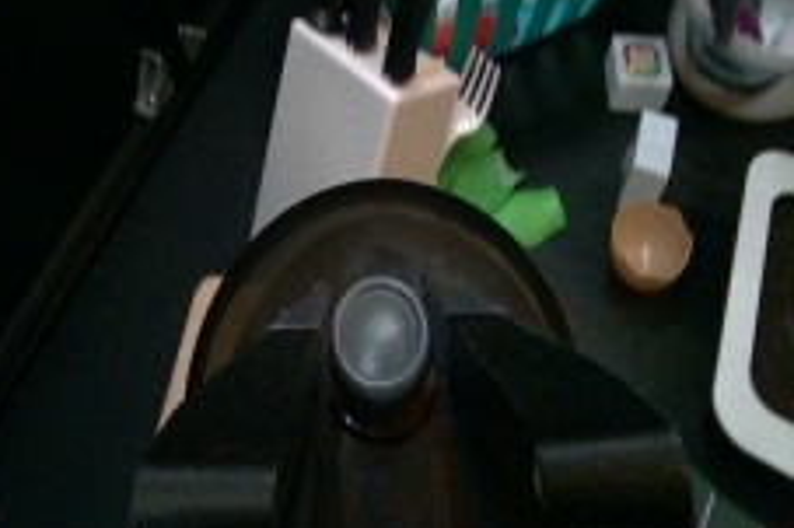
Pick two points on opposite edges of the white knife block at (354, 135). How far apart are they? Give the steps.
Real span ≈ 9.2 cm
Endpoints: (276, 121), (441, 152)
Span in the image = √((441 - 276)² + (152 - 121)²) = 168 px
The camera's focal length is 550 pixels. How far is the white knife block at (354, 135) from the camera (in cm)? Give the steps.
Depth = focal length × real span / span in the image = 550 × 9.2 / 168 = 30.1 cm
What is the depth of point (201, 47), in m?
0.453
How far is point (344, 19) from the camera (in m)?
0.276
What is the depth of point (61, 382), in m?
0.352
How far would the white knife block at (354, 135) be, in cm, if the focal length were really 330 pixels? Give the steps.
Depth = focal length × real span / span in the image = 330 × 9.2 / 168 = 18.1 cm
